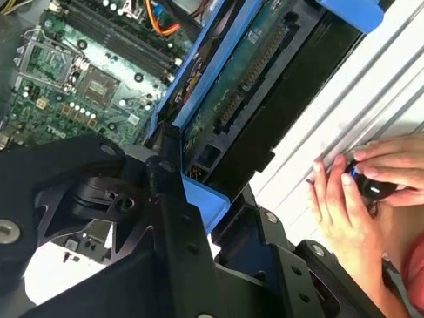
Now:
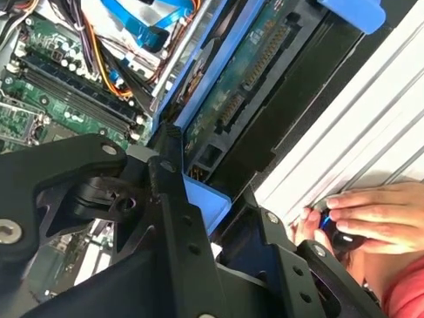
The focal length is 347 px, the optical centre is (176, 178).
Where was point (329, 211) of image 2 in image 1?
[356, 163]
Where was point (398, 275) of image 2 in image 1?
[418, 239]
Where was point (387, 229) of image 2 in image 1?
[417, 174]
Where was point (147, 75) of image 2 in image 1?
[191, 9]
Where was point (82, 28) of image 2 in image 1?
out of view
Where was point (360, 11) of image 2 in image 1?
moved
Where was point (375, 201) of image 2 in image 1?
[404, 149]
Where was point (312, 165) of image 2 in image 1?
[341, 115]
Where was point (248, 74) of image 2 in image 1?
moved
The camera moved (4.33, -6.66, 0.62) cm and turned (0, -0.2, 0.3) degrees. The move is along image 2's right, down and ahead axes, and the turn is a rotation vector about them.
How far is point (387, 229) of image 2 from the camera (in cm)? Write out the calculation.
In image 1: (417, 174)
Lens distortion: small
Corrected for the turn = (417, 174) rotated by (0, 0.2, -0.3) degrees = (419, 173)
Shift in y = 173 - 229 = -56 px
Pixels from centre = 173 - 178 = -5 px
Depth = (focal length × move down - pixels from centre × move ahead) / shift = (347 × (-6.66) - (-5) × 0.62) / (-56) = (-2311.02 - (-3.1)) / (-56) = -2307.92 / (-56) = 41.2 cm
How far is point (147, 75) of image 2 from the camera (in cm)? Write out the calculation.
In image 1: (191, 9)
Lens distortion: small
Corrected for the turn = (191, 9) rotated by (0, 0.2, -0.3) degrees = (191, 9)
Shift in y = 9 - 75 = -66 px
Pixels from centre = 9 - 178 = -169 px
Depth = (focal length × move down - pixels from centre × move ahead) / shift = (347 × (-6.66) - (-169) × 0.62) / (-66) = (-2311.02 - (-104.78)) / (-66) = -2206.24 / (-66) = 33.4 cm
